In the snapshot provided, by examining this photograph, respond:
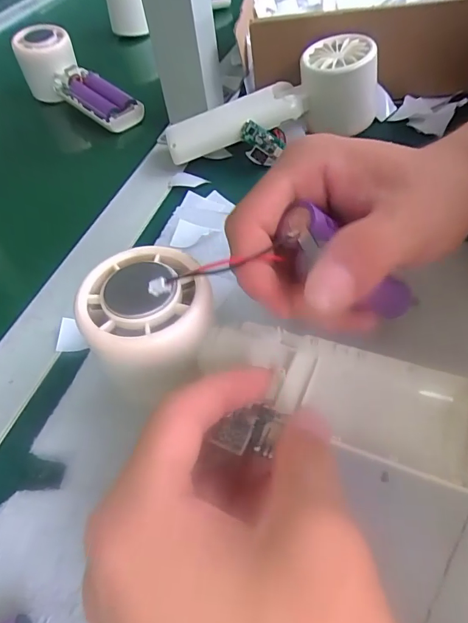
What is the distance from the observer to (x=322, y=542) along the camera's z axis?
0.096m

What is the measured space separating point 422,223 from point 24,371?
21.1cm

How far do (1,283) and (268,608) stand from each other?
0.767 meters

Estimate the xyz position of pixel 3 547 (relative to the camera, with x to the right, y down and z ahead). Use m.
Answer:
(-0.091, 0.093, 0.169)

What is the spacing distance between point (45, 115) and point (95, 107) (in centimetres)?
12.8

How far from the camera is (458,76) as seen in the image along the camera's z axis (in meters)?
0.360

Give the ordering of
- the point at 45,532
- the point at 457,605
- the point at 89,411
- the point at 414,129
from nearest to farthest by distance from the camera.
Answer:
1. the point at 457,605
2. the point at 45,532
3. the point at 89,411
4. the point at 414,129

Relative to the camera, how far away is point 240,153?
0.348 meters

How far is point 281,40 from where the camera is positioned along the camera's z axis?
34.1cm

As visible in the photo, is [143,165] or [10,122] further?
[10,122]

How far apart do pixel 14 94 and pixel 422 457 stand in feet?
1.900

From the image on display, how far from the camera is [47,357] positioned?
0.790 ft

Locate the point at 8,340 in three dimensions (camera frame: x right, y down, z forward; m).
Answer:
(-0.132, 0.017, 0.252)

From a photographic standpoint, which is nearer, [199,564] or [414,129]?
[199,564]

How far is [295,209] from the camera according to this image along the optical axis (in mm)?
163

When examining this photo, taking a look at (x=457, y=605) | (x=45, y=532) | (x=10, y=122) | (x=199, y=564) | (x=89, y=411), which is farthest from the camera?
(x=10, y=122)

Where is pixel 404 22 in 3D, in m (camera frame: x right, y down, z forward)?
(0.127, -0.215, 0.321)

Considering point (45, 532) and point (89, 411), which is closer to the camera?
point (45, 532)

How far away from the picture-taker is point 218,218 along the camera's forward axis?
28.2 cm

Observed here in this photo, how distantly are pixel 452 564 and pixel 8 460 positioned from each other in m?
0.193

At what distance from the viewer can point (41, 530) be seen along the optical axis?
171mm

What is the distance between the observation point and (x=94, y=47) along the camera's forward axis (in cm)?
58.7

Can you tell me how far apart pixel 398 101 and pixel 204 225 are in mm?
216
